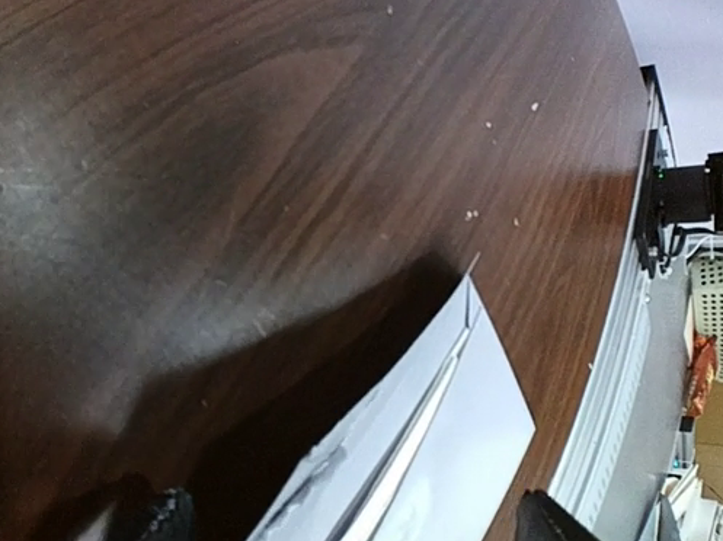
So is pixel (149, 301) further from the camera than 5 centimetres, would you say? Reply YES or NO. YES
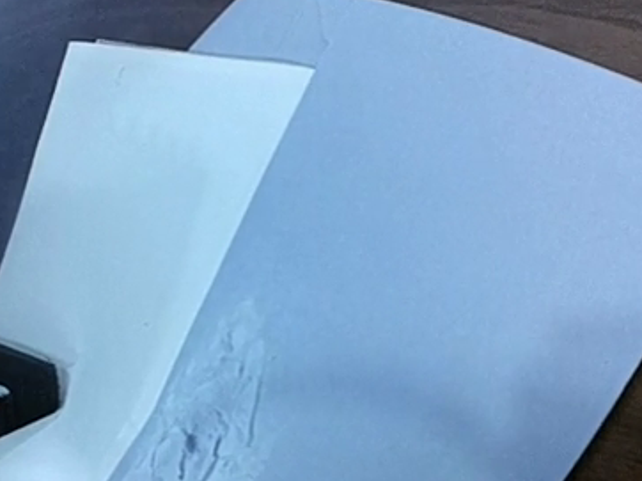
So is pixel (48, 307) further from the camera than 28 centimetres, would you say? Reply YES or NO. NO
